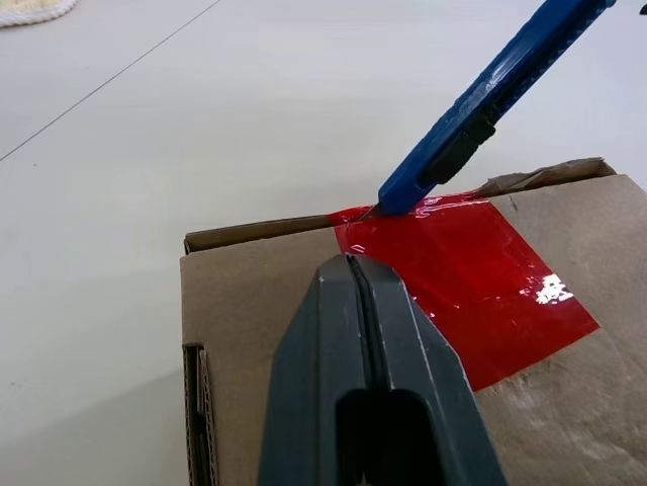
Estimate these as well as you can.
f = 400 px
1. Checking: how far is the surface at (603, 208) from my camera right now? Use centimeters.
Approx. 12.8 cm
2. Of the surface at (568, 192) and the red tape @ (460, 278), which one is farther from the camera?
The surface at (568, 192)
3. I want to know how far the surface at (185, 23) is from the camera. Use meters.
Approx. 0.330 m
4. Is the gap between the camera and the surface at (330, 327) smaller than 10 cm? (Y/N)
Y
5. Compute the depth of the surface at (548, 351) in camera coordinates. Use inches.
Approx. 3.8 in
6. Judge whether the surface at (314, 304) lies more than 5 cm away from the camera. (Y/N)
Y
